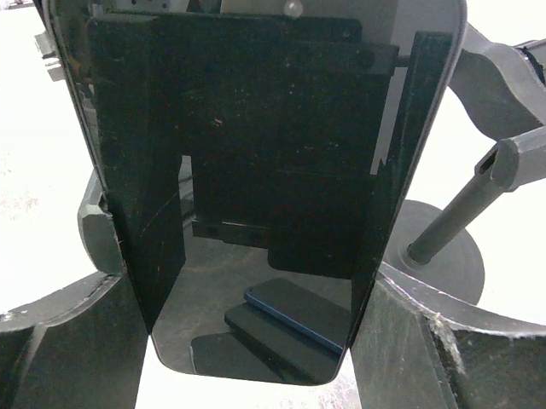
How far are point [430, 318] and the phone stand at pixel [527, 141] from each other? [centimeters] 8.3
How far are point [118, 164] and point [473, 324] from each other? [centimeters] 8.2
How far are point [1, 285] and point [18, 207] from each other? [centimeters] 7.6
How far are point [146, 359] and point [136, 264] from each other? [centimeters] 20.1
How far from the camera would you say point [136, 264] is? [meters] 0.105
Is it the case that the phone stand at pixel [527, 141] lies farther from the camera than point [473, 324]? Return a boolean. true
